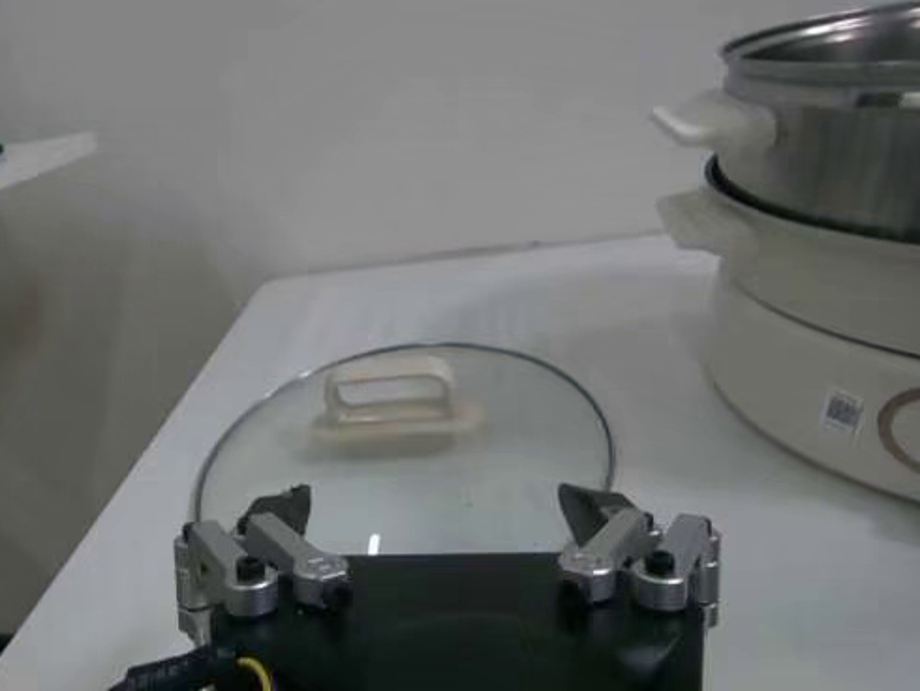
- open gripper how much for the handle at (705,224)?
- 3.3 centimetres
